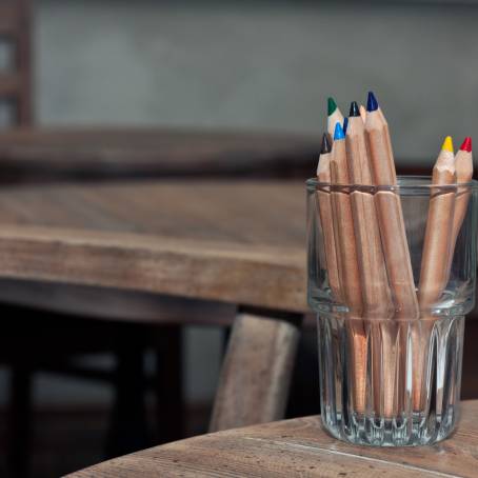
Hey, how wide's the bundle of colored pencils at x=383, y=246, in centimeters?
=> approximately 6.7 cm
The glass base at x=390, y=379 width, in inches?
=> approximately 2.9 in
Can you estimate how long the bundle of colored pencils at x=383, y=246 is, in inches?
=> approximately 6.6 in
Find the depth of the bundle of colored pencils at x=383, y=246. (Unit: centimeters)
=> approximately 90.9 cm
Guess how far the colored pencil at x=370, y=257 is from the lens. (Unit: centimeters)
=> approximately 90.8 cm
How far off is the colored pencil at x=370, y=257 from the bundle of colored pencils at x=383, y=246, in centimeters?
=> approximately 0.9 cm
